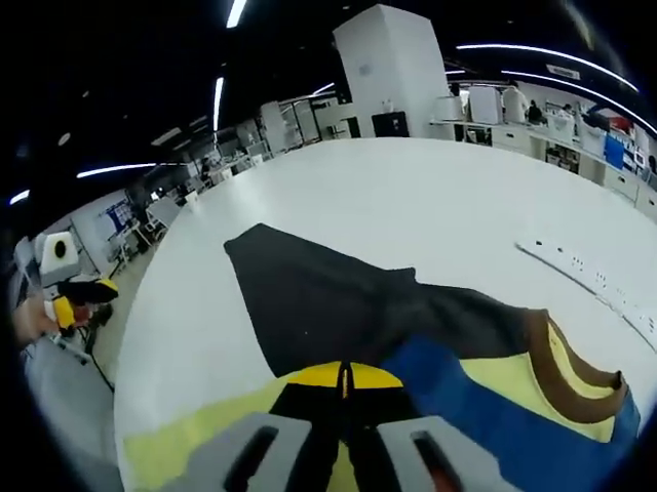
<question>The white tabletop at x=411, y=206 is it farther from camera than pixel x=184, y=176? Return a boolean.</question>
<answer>false</answer>
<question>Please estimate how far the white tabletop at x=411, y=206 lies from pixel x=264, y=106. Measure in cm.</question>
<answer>~585.9 cm</answer>
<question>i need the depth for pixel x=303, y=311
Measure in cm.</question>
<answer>~19.8 cm</answer>
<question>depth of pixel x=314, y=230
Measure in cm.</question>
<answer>~32.2 cm</answer>
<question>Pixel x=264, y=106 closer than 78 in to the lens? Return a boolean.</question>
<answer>false</answer>
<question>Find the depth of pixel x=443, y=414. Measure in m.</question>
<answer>~0.093 m</answer>
